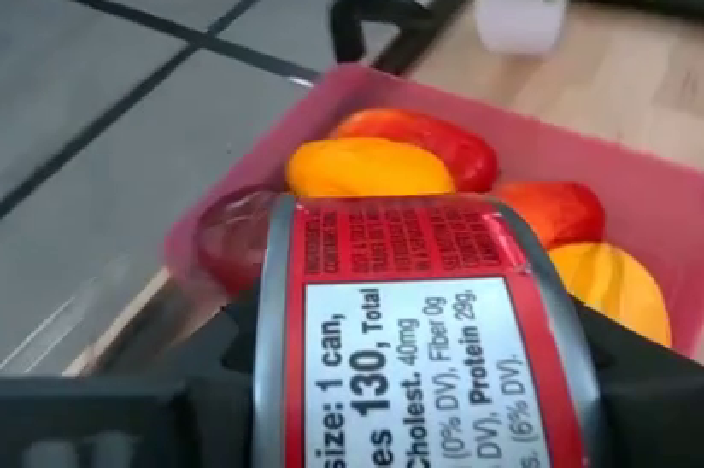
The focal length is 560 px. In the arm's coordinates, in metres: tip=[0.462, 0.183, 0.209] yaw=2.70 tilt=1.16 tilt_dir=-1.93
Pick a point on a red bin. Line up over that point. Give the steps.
Red bin: pixel (694, 221)
Where the gripper would land: below the image
Gap right in the image ≈ 0.144 m
Gap up in the image ≈ 0.117 m
Image right, in the arm's axes = (cos(yaw), sin(yaw)) = (cos(2.70), sin(2.70)) = (-0.904, 0.427)
Image up, in the arm's axes = (-sin(yaw), cos(yaw)) = (-0.427, -0.904)
Move = gap right × image right + gap up × image up = 0.144 × (-0.904, 0.427) + 0.117 × (-0.427, -0.904) = (-0.180, -0.044) m
Goal = tip + move = (0.462, 0.183) + (-0.180, -0.044) = (0.282, 0.139) m
Length of the move = √((-0.180)² + (-0.044)²) = 0.185 m
Already lined up (within 0.02 m)? 0.185 ≥ 0.02, so no
